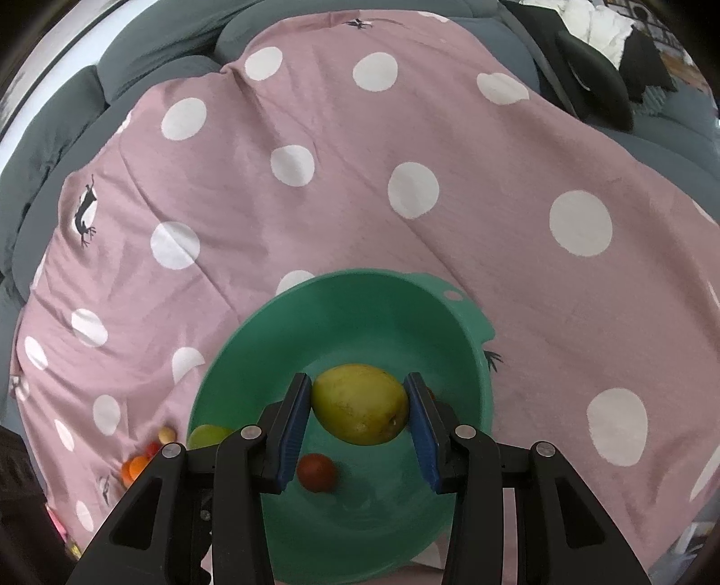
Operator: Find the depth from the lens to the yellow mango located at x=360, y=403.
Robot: 0.100 m
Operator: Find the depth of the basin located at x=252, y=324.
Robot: 0.218 m
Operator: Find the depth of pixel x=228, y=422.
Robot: 0.199 m
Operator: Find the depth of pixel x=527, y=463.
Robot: 0.065 m
